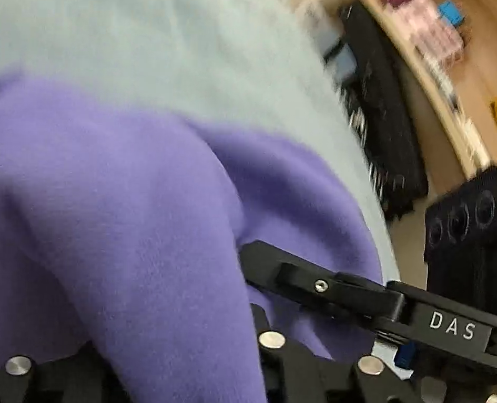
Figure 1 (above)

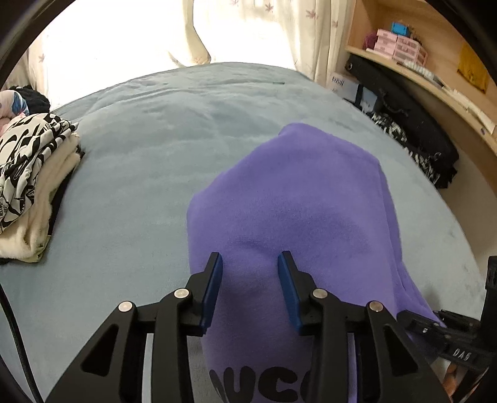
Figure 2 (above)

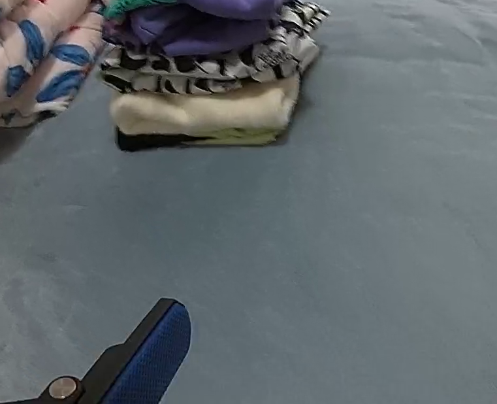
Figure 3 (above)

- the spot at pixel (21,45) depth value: 62 cm
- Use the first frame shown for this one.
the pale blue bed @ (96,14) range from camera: 24 cm
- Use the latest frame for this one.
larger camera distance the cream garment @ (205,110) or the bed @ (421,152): The cream garment
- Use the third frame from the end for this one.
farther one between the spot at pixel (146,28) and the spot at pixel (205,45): The spot at pixel (205,45)
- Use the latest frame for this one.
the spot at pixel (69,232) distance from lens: 50 cm
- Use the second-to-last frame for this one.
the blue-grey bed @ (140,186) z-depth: 25 cm
